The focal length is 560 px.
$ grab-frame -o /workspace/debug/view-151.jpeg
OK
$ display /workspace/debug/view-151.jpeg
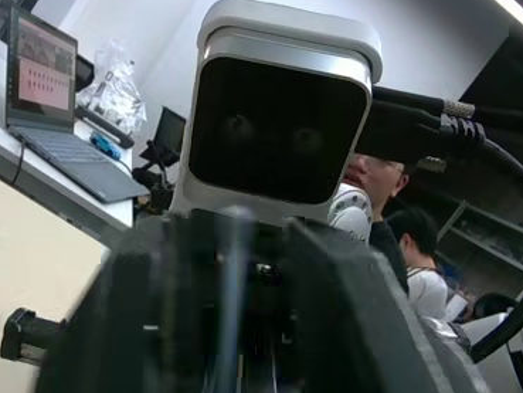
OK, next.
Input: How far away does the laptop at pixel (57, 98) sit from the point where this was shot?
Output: Approximately 105.6 cm.
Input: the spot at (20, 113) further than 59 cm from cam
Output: Yes.
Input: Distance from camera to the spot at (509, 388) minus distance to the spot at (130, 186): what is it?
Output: Approximately -77.2 cm.
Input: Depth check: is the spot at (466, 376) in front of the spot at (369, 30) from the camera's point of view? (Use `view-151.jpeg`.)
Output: Yes.
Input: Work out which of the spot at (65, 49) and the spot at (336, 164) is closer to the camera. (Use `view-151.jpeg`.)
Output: The spot at (336, 164).
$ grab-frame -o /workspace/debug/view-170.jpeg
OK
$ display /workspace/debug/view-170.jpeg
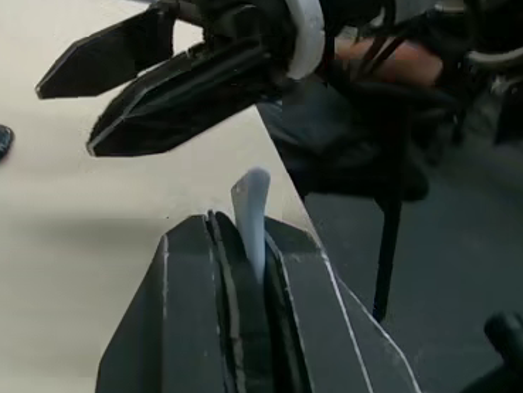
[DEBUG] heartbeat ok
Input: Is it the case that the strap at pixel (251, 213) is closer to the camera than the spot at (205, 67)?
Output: Yes.
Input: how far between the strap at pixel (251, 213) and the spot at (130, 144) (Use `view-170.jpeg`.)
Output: Approximately 16.5 cm.
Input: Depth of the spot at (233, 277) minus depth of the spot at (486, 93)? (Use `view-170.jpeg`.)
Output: Approximately -27.6 cm.
